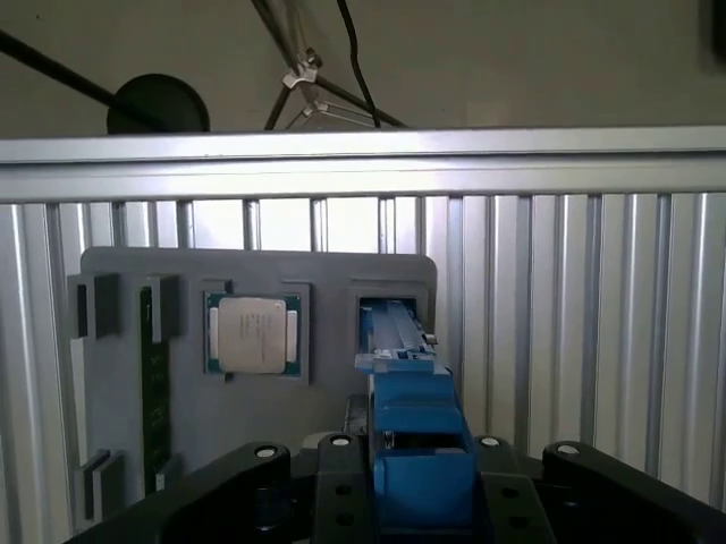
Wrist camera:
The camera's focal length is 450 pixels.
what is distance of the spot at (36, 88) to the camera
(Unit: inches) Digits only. 43.0
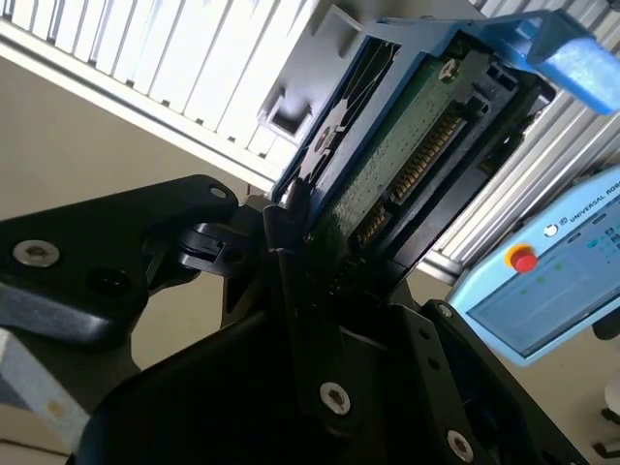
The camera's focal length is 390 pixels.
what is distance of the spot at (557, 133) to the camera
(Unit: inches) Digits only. 17.7
